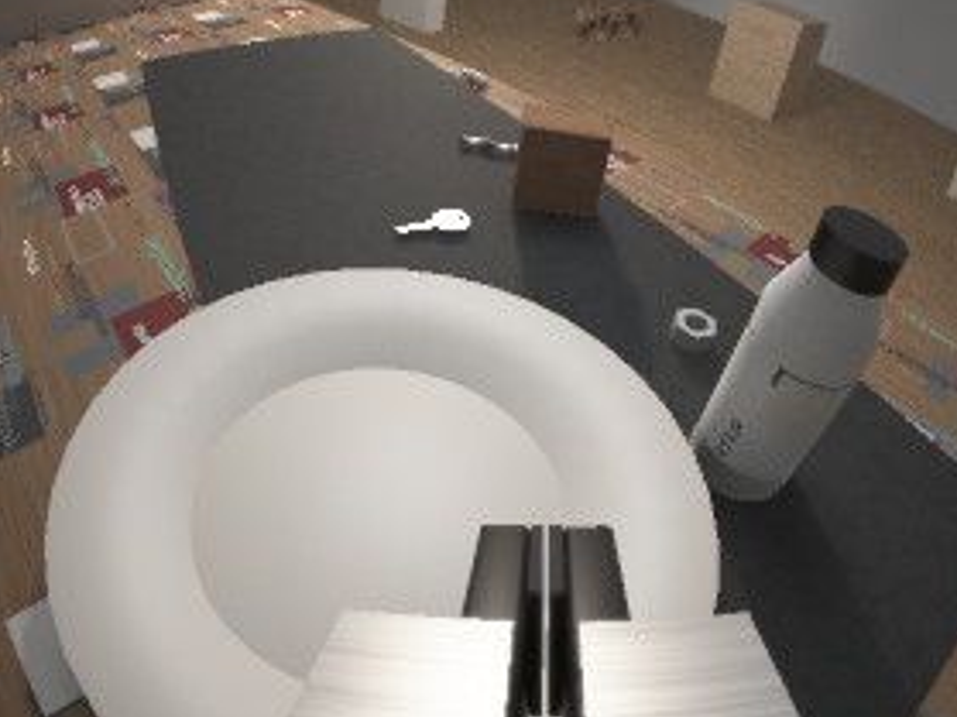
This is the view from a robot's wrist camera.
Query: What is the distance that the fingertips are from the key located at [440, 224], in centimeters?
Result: roughly 25.2 centimeters
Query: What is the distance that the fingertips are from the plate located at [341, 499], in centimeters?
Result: roughly 12.0 centimeters
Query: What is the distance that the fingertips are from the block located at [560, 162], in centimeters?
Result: roughly 27.2 centimeters
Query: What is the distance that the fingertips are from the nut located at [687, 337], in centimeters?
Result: roughly 20.0 centimeters
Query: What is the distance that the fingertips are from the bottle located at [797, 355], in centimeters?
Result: roughly 11.8 centimeters
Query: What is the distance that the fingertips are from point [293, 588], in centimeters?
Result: roughly 11.1 centimeters
